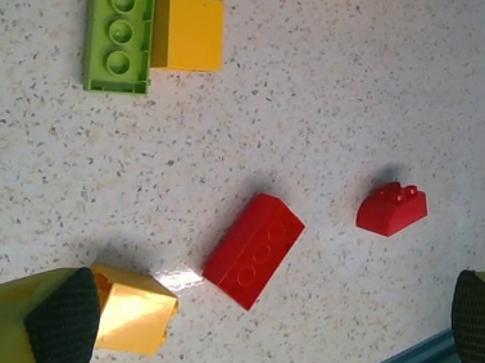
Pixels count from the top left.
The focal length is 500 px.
Could you check if the yellow brick @ <134, 308> is to the left or right of the small red brick @ <391, 208> in this image?
Left
Tell me the move, in the camera's own directions (left/right, up/down, forward/back), that brings the long red brick @ <253, 250> to where the small red brick @ <391, 208> is.
Right by 100 millimetres; up by 13 millimetres; forward by 65 millimetres
For grasp planning: is the width of the long red brick @ <253, 250> more than 69 millimetres?
Nope
is the small red brick @ <391, 208> too wide for a gripper opening of 68 millimetres?
Nope
quick depth q: does the yellow brick @ <134, 308> need to go farther from the cam or closer to the cam to get to the small red brick @ <391, 208>?
Farther
